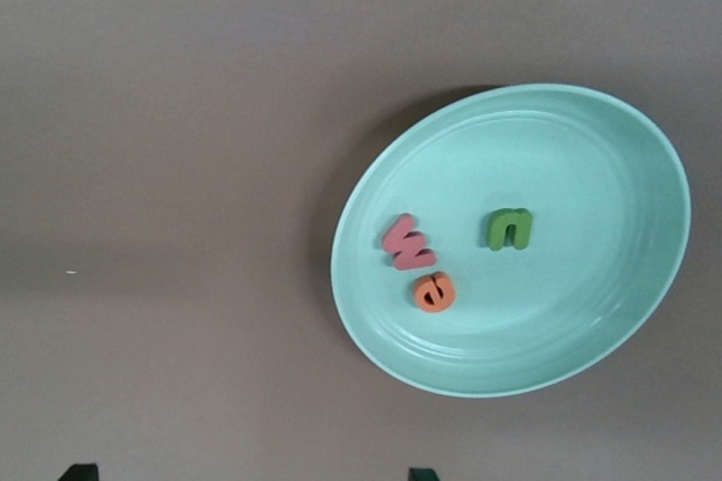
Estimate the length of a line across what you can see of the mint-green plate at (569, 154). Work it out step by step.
Physical span: about 19.5 cm
Edges: (344, 323), (676, 157)
Span in the image = sqrt((676 - 344)^2 + (323 - 157)^2) = 371 px
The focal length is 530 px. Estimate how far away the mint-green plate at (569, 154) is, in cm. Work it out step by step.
Distance from the camera = focal length * physical span / span in the image = 530 * 19.5 / 371 = 27.9 cm
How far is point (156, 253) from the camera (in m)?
0.33
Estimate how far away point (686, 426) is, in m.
0.39
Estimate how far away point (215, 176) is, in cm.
30.4
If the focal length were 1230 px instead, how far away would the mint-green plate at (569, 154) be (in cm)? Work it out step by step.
Distance from the camera = focal length * physical span / span in the image = 1230 * 19.5 / 371 = 64.6 cm
